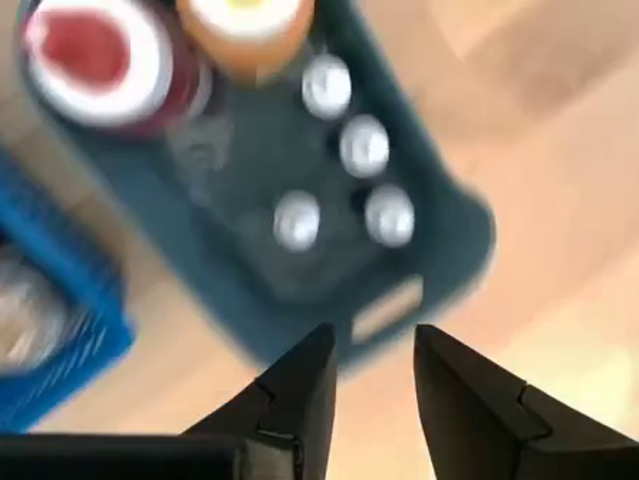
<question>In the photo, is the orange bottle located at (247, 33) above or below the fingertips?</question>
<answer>Above</answer>
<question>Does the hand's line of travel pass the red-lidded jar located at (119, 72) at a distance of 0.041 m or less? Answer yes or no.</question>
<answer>No</answer>
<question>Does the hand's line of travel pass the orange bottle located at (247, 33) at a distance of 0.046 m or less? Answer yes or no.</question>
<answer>No</answer>
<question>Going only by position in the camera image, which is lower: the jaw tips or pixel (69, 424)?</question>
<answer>Pixel (69, 424)</answer>
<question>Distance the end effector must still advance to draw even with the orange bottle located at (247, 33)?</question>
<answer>0.020 m</answer>
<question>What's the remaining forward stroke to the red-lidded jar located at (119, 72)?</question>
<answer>0.010 m</answer>
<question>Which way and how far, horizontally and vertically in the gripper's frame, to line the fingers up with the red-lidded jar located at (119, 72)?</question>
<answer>Left 0.055 m, then up 0.060 m</answer>
